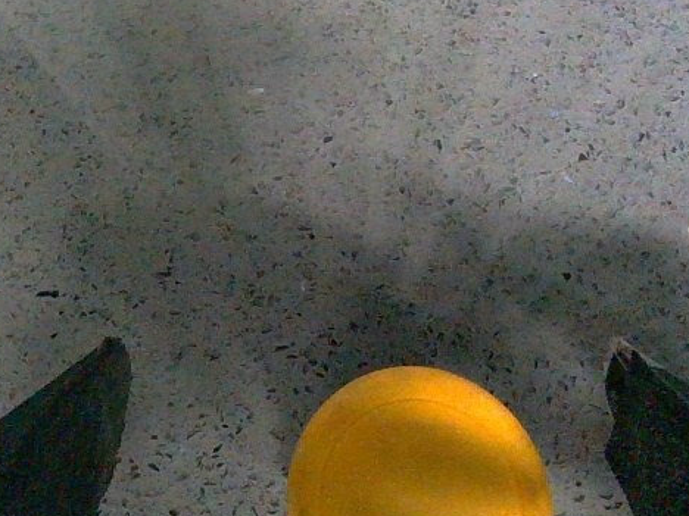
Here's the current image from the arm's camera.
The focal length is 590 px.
**Question:** Determine how far the end effector tips are from the yellow button @ [417, 478]. No need to be exact. Answer in a sentence.
**Answer:** Distance is 1 in.

